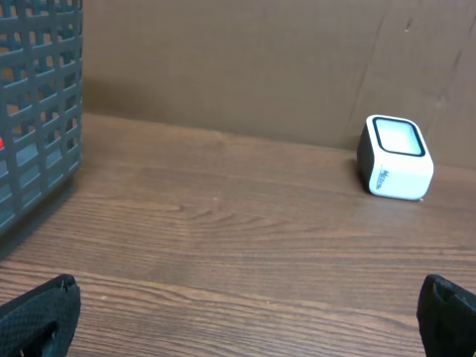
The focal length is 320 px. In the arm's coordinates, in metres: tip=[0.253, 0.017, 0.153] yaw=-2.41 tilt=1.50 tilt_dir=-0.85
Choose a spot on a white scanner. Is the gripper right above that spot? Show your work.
White scanner: at (397, 160)
Spot straight below the gripper: below the picture
Gap right in the picture ≈ 0.242 m
Gap up in the picture ≈ 0.353 m
Picture right, in the arm's axes = (cos(yaw), sin(yaw)) = (cos(-2.41), sin(-2.41)) = (-0.744, -0.668)
Picture up, in the arm's axes = (-sin(yaw), cos(yaw)) = (0.668, -0.744)
Move = gap right × picture right + gap up × picture up = 0.242 × (-0.744, -0.668) + 0.353 × (0.668, -0.744) = (0.056, -0.424) m
Target = tip + move = (0.253, 0.017) + (0.056, -0.424) = (0.309, -0.407) m
Distance to move = √(0.056² + (-0.424)²) = 0.428 m
Lined up (within 0.02 m)? 0.428 ≥ 0.02, so no
